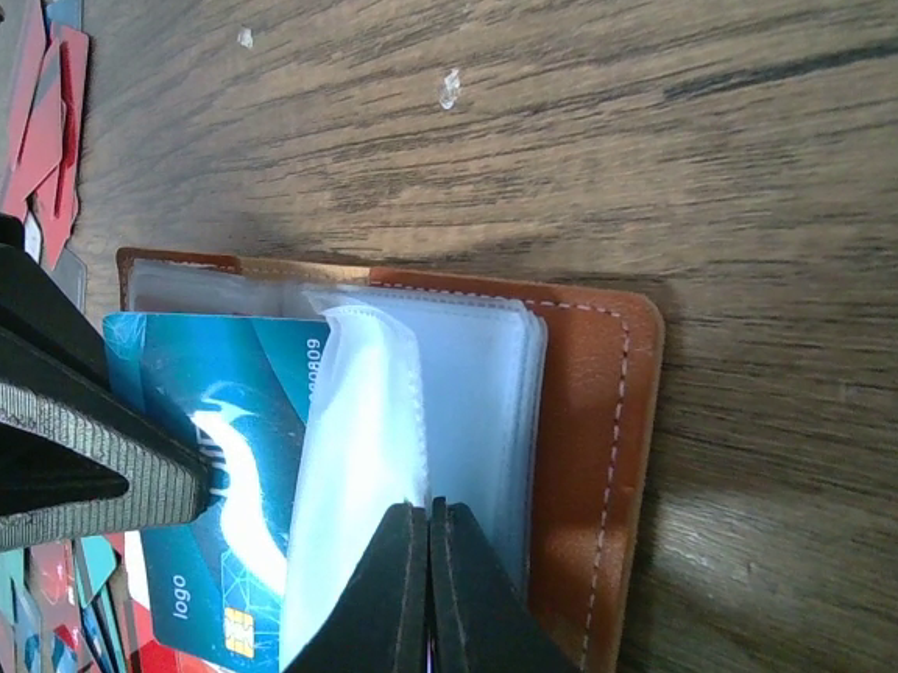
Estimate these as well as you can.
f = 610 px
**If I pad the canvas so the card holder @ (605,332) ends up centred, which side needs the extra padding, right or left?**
right

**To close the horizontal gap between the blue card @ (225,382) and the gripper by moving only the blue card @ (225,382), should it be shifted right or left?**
right

